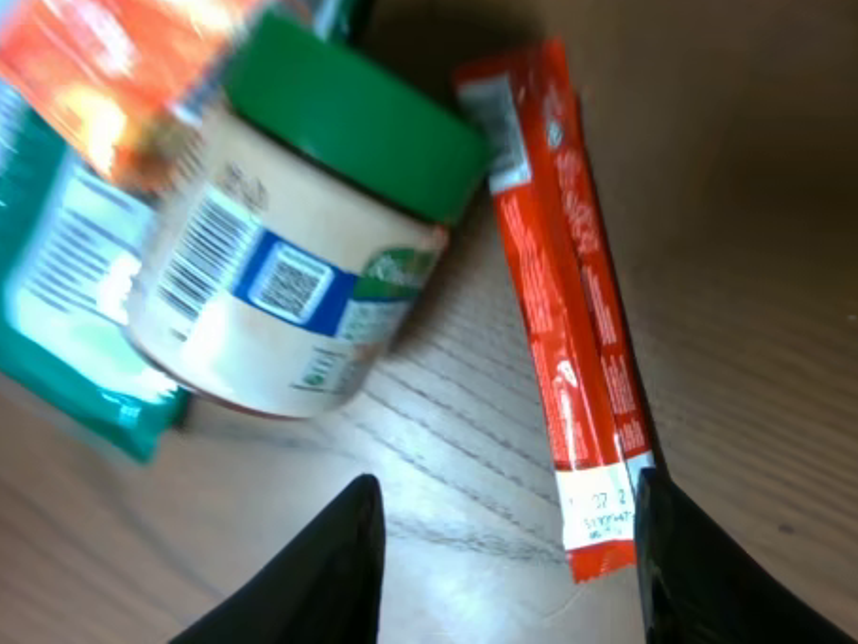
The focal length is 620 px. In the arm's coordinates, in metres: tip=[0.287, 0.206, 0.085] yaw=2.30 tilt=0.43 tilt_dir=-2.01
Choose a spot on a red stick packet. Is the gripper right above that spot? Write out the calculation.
Red stick packet: pixel (514, 87)
Where the gripper would land: (553, 410)
Offset right in the image ≈ -0.012 m
Offset up in the image ≈ 0.096 m
Image right, in the arm's axes = (cos(yaw), sin(yaw)) = (cos(2.30), sin(2.30)) = (-0.666, 0.746)
Image up, in the arm's axes = (-sin(yaw), cos(yaw)) = (-0.746, -0.666)
Move = offset right × image right + offset up × image up = -0.012 × (-0.666, 0.746) + 0.096 × (-0.746, -0.666) = (-0.064, -0.073) m
Goal = tip + move = (0.287, 0.206) + (-0.064, -0.073) = (0.223, 0.133) m
Distance to move = √((-0.064)² + (-0.073)²) = 0.097 m
Lined up (within 0.02 m)? 0.097 ≥ 0.02, so no
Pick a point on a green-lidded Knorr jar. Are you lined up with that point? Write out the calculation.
Green-lidded Knorr jar: pixel (335, 169)
Where the gripper would land: (553, 410)
Offset right in the image ≈ -0.042 m
Offset up in the image ≈ 0.061 m
Image right, in the arm's axes = (cos(yaw), sin(yaw)) = (cos(2.30), sin(2.30)) = (-0.666, 0.746)
Image up, in the arm's axes = (-sin(yaw), cos(yaw)) = (-0.746, -0.666)
Move = offset right × image right + offset up × image up = -0.042 × (-0.666, 0.746) + 0.061 × (-0.746, -0.666) = (-0.018, -0.072) m
Goal = tip + move = (0.287, 0.206) + (-0.018, -0.072) = (0.269, 0.134) m
Distance to move = √((-0.018)² + (-0.072)²) = 0.074 m
Lined up (within 0.02 m)? 0.074 ≥ 0.02, so no
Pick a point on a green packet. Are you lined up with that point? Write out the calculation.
Green packet: pixel (23, 231)
Where the gripper would land: (553, 410)
Offset right in the image ≈ -0.174 m
Offset up in the image ≈ 0.054 m
Image right, in the arm's axes = (cos(yaw), sin(yaw)) = (cos(2.30), sin(2.30)) = (-0.666, 0.746)
Image up, in the arm's axes = (-sin(yaw), cos(yaw)) = (-0.746, -0.666)
Move = offset right × image right + offset up × image up = -0.174 × (-0.666, 0.746) + 0.054 × (-0.746, -0.666) = (0.076, -0.166) m
Goal = tip + move = (0.287, 0.206) + (0.076, -0.166) = (0.363, 0.040) m
Distance to move = √(0.076² + (-0.166)²) = 0.183 m
Lined up (within 0.02 m)? 0.183 ≥ 0.02, so no
